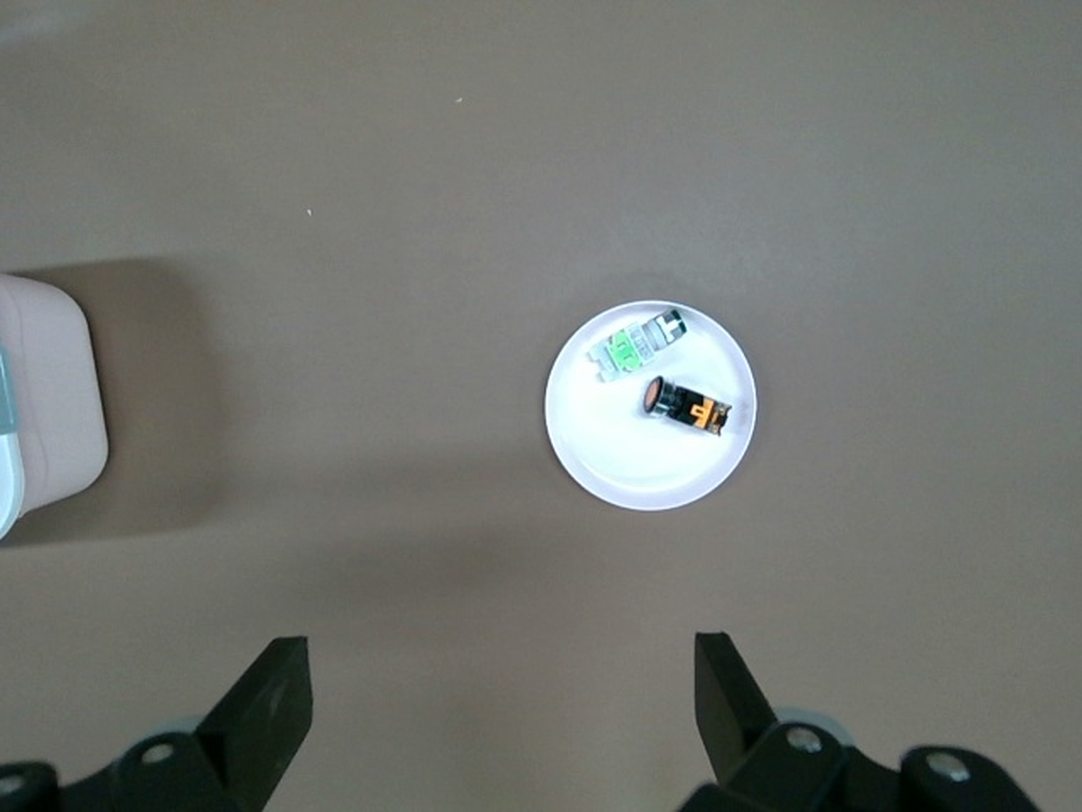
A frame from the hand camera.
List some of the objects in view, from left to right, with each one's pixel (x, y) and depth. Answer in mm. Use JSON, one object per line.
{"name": "white plastic container", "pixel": [53, 435], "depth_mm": 528}
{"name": "white round plate", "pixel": [601, 433], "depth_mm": 592}
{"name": "black orange battery", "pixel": [661, 398], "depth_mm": 551}

